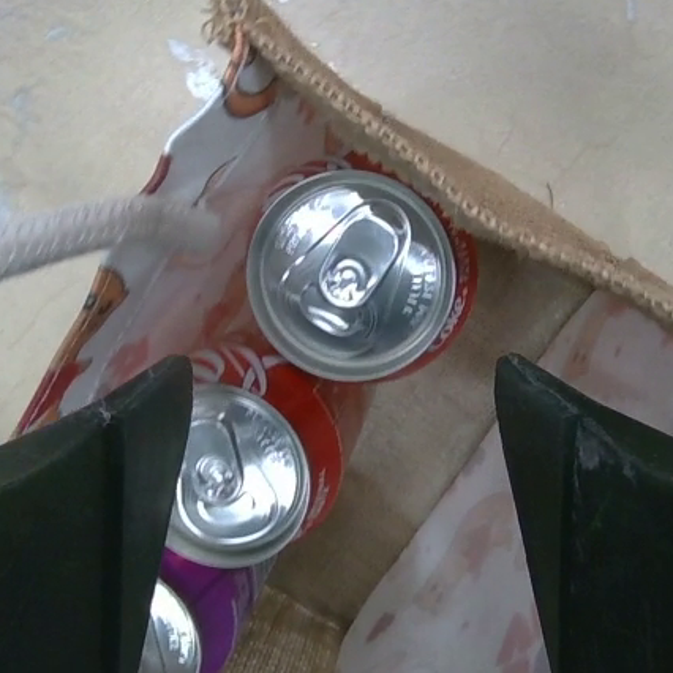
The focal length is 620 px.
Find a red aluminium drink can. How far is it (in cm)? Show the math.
Pixel: (326, 411)
Edges: (248, 333), (343, 473)
Span in pixels = sqrt((343 - 248)^2 + (473 - 333)^2) = 169 px
Real span ≈ 5.0 cm
Distance = focal length * real span / span in pixels = 620 * 5.0 / 169 = 18.3 cm
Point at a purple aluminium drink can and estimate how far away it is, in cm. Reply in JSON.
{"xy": [220, 594], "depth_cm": 19.2}
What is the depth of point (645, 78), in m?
0.245
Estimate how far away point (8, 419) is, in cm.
31.6
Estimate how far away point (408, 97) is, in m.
0.261
